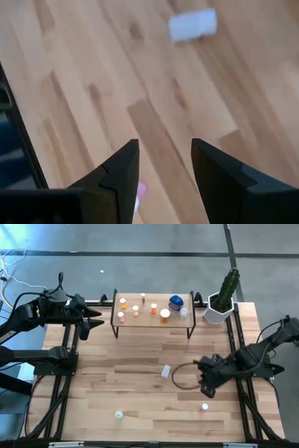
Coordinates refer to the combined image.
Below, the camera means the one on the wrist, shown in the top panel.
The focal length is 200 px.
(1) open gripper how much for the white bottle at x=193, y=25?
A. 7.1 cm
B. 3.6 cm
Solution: B
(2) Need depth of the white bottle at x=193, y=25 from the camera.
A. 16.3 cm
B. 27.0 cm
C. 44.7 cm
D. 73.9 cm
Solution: B
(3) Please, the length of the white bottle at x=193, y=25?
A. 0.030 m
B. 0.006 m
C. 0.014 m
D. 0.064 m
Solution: D
